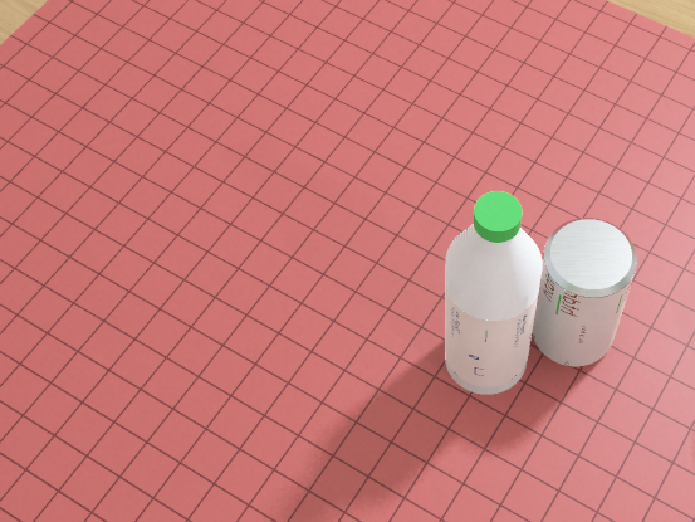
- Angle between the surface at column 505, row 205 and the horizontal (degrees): 0 degrees
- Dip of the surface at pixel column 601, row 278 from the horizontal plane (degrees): 0 degrees
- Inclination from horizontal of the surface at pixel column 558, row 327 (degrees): 90 degrees
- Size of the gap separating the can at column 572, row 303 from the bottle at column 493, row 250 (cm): 0.8 cm
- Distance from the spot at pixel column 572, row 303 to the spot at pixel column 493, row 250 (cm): 10.1 cm
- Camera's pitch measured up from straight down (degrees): 31 degrees
